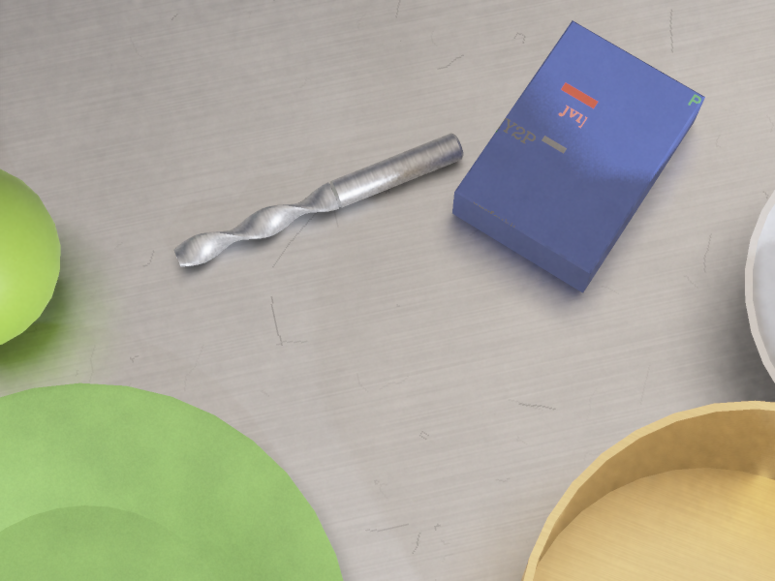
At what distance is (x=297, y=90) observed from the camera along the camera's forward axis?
70.9 centimetres

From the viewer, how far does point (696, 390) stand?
26.29 inches

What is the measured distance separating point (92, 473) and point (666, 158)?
10.63 inches

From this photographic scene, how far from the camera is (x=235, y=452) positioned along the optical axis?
0.640 m

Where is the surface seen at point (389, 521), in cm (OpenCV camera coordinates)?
(0.1, 9.3, 65.1)

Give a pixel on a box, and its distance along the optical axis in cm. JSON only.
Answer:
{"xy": [576, 155], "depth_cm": 67.0}

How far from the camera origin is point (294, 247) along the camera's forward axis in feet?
2.254

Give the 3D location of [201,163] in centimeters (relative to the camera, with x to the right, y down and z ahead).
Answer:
(-8.1, -5.5, 69.9)

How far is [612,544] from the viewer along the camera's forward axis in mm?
644

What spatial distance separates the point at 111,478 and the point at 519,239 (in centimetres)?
19.3

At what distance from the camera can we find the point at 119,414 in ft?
2.121

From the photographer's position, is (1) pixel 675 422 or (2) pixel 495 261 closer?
(1) pixel 675 422

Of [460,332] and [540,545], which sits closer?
[540,545]

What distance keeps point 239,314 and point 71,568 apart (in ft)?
0.408

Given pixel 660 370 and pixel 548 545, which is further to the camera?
pixel 660 370

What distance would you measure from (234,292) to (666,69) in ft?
0.700

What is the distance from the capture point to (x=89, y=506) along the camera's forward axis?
25.56 inches

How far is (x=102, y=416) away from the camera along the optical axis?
0.647m
